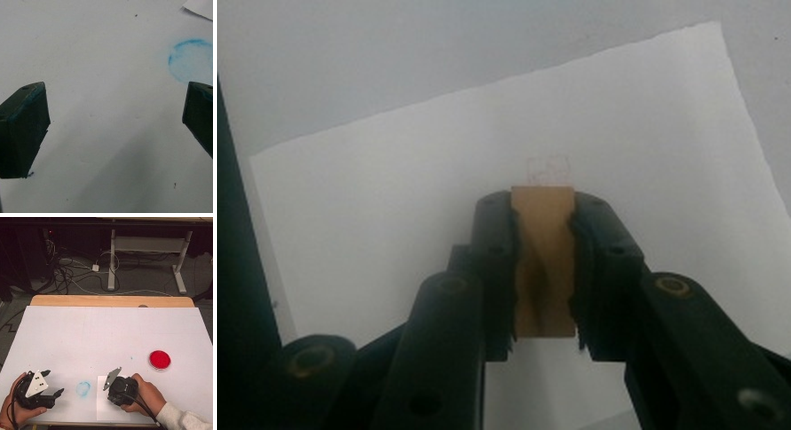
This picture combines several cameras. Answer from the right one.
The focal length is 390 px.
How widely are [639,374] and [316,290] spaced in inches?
3.44

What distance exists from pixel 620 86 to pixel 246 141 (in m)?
0.11

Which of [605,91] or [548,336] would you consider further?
[605,91]

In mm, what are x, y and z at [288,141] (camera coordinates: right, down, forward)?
(-63, -22, 114)

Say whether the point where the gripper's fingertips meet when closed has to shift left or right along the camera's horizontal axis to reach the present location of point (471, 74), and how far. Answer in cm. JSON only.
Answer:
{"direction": "left", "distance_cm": 2.0}

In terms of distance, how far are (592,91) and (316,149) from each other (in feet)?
0.28

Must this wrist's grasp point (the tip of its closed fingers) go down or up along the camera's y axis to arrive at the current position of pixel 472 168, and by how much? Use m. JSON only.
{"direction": "up", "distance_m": 0.020}

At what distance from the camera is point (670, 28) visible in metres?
0.12

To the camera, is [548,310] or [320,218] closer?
[548,310]

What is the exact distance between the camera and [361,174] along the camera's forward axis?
0.374 ft

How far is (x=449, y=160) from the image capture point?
0.12m

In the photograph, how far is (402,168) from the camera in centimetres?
11.5

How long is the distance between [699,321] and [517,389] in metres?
0.06

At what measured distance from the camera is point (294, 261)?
0.11 metres

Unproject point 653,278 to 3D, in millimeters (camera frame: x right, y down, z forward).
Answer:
(29, 12, 74)

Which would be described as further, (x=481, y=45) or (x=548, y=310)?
(x=481, y=45)

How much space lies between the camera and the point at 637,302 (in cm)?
7.3

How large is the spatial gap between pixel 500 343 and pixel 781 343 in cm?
8.9

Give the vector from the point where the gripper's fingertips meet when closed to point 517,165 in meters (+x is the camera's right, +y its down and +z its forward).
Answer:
(-0.006, -0.021, 0.003)

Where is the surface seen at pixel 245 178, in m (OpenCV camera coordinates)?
(-0.075, -0.011, 0.113)

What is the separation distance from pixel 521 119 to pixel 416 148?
0.03 m

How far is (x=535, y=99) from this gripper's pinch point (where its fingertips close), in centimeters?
4.2

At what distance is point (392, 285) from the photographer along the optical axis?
111 mm

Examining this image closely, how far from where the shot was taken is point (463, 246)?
88mm

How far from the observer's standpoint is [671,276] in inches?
2.96
